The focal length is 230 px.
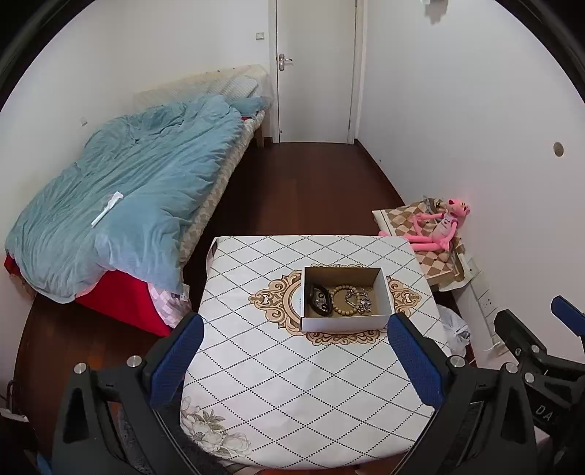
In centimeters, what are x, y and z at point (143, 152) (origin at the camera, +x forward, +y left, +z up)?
(98.9, 86.8, 54.7)

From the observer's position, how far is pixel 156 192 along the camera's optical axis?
1.799 feet

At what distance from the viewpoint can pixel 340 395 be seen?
0.346 metres

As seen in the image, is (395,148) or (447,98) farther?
(395,148)

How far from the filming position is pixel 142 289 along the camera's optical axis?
20.36 inches

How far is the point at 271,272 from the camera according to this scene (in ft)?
1.810

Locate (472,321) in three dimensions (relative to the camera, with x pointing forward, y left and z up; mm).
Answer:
(713, -777, -320)

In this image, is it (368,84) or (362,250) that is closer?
(362,250)

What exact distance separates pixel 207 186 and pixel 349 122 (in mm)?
2080

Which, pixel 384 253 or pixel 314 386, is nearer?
pixel 314 386

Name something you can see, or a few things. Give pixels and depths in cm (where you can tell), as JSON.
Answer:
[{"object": "worktop", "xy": [293, 384], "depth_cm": 36.5}, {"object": "wooden bead bracelet", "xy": [344, 300]}]

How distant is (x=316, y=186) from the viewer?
1.699 m

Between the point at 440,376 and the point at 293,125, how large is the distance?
258.2 centimetres

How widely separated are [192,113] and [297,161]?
3.489 feet

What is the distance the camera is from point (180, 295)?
0.554 meters

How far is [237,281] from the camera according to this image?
53.1cm

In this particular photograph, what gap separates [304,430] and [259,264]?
0.403m

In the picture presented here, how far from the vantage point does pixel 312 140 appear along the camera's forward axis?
236.8 cm
